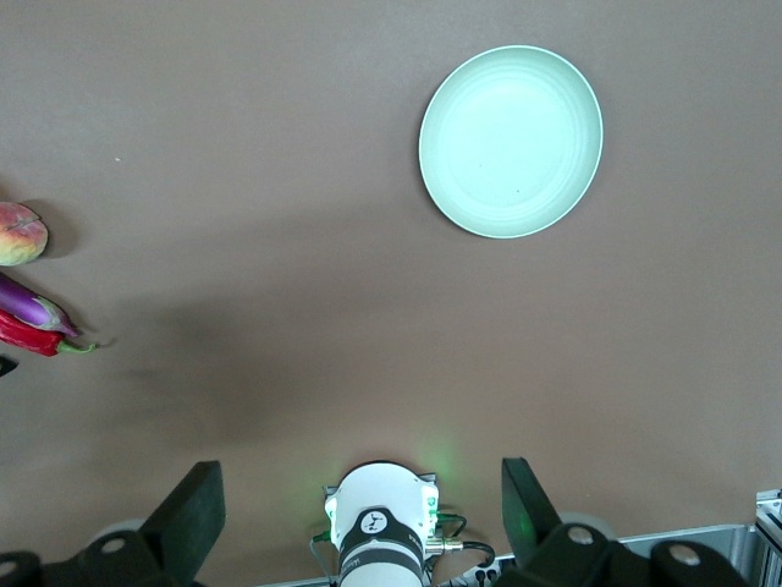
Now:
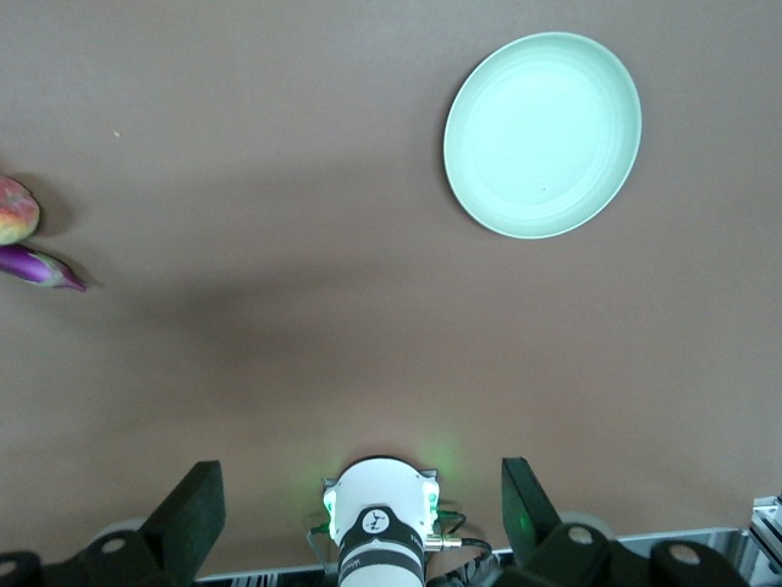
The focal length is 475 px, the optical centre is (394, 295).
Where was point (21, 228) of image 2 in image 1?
[30, 249]
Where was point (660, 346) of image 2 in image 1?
[645, 339]
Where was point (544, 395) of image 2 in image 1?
[535, 393]
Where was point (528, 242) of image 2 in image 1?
[507, 242]
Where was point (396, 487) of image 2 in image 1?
[394, 490]
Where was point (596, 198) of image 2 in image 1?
[568, 197]
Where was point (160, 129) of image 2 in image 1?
[157, 152]
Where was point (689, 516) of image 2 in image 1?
[693, 514]
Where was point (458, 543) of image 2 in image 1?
[460, 546]
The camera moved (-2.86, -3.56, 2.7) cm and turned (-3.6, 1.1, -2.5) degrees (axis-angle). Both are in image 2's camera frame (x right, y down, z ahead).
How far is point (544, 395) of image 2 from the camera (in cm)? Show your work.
Same point in image 1: (535, 393)
Lens distortion: small
With the camera's turn undone = (535, 393) rotated by (3.6, -1.1, 2.5) degrees = (520, 368)
Parallax in y = 368 - 395 = -27 px
Pixels from centre = 368 - 295 = 73 px
Depth = (focal length * move down - pixels from centre * move ahead) / parallax = (475 * (-3.56) - 73 * 2.7) / (-27) = (-1691 - 197.1) / (-27) = -1888.1 / (-27) = 69.9 cm
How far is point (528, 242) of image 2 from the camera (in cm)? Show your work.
Same point in image 1: (507, 242)
Lens distortion: small
With the camera's turn undone = (507, 242) rotated by (3.6, -1.1, 2.5) degrees = (501, 217)
Parallax in x = 501 - 528 = -27 px
Pixels from centre = 501 - 394 = 107 px
Depth = (focal length * move right - pixels from centre * move ahead) / parallax = (475 * (-2.86) - 107 * 2.7) / (-27) = (-1358.5 - 288.9) / (-27) = -1647.4 / (-27) = 61.0 cm
